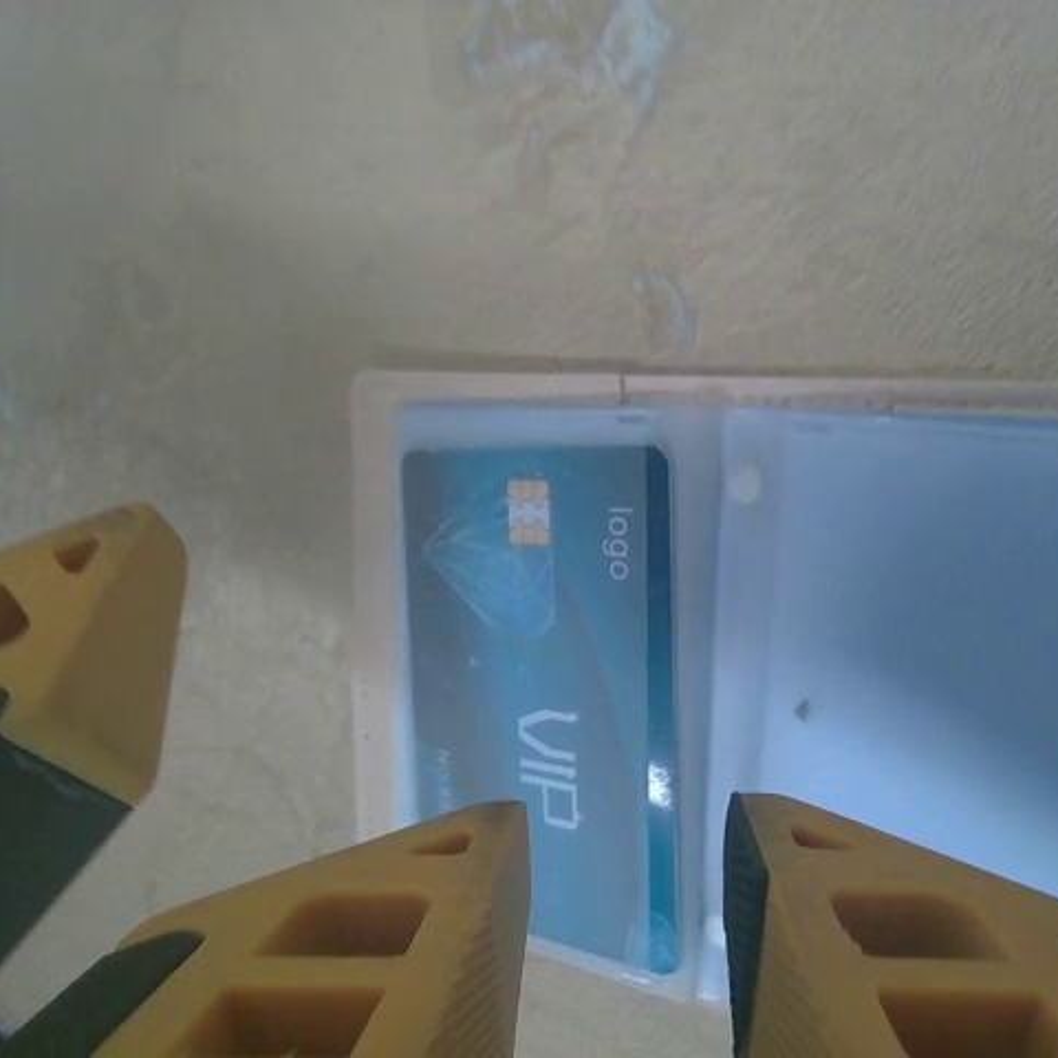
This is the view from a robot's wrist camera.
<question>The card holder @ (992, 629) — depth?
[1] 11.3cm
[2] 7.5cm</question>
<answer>[1] 11.3cm</answer>
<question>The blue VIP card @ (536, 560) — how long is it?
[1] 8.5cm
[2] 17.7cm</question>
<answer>[1] 8.5cm</answer>
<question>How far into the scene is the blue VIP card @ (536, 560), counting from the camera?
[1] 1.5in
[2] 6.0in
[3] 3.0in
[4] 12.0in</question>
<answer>[2] 6.0in</answer>
